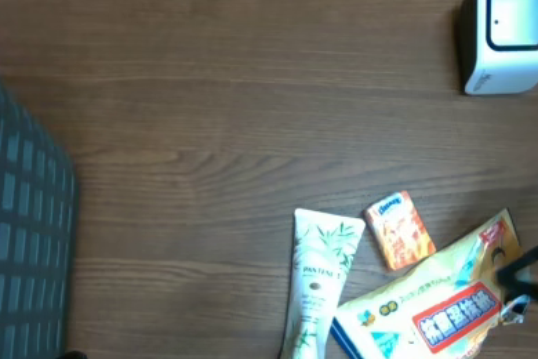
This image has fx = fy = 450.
Measure the orange box for me, longest side. Reply in plain English. The overall length of the orange box works out to 0.077 m.
Estimate the orange box's real width, not how big it looks in the image. Reply in plain English. The span of the orange box from edge to edge is 0.052 m.
Say the depth of the white Pantene tube. Reply in plain English. The distance from the camera to the white Pantene tube is 0.481 m.
Camera distance of the orange box? Reply in plain English. The orange box is at a depth of 0.484 m.
I need the actual distance from the orange box located at (393,218) to the white Pantene tube located at (326,232), not the on-screen one. Reply in plain English. The distance of the orange box located at (393,218) from the white Pantene tube located at (326,232) is about 0.074 m.
